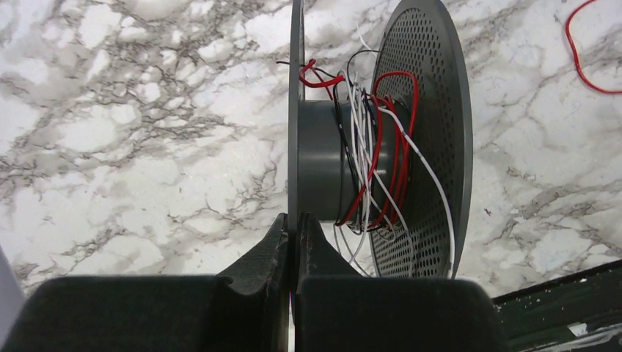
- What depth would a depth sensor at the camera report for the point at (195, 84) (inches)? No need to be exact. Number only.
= 14
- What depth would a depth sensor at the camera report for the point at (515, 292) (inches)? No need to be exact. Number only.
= 13
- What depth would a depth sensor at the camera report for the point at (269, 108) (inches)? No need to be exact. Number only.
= 14
